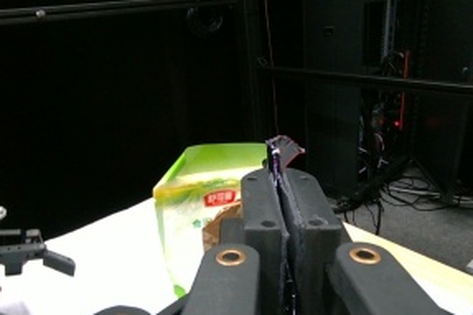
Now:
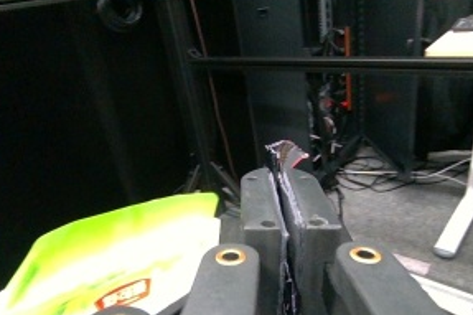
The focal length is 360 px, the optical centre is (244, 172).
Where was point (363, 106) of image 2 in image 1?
[414, 127]
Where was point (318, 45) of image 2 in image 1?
[378, 65]
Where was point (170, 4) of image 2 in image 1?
[248, 17]
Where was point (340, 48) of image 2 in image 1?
[399, 70]
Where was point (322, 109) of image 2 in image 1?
[373, 126]
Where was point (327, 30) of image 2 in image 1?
[387, 52]
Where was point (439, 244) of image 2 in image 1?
[471, 265]
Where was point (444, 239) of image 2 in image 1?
out of view
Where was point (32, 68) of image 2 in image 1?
[129, 61]
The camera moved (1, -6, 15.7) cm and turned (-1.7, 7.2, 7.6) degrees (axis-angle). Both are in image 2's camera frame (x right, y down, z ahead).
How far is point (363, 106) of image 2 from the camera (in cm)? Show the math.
Match in image 1: (414, 127)
Lens distortion: small
Corrected for the turn = (414, 127) rotated by (1.7, -7.2, -7.6) degrees = (355, 100)
Parallax in x = 355 − 363 = -8 px, too small to triangulate
Depth by eye ≈ 196.4 cm
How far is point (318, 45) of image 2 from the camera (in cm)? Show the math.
Match in image 1: (378, 65)
Lens distortion: small
Corrected for the turn = (378, 65) rotated by (1.7, -7.2, -7.6) degrees = (314, 44)
Parallax in x = 314 − 318 = -4 px, too small to triangulate
Depth by eye ≈ 177.6 cm
